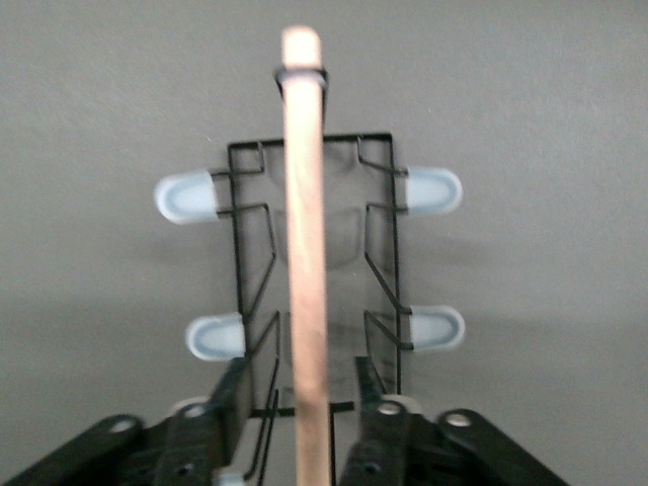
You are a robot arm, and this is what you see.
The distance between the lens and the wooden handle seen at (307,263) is 15.2 centimetres.
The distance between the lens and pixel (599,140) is 32.9 centimetres.
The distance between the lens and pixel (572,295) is 34.0 centimetres.
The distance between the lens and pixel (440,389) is 34.4 centimetres.
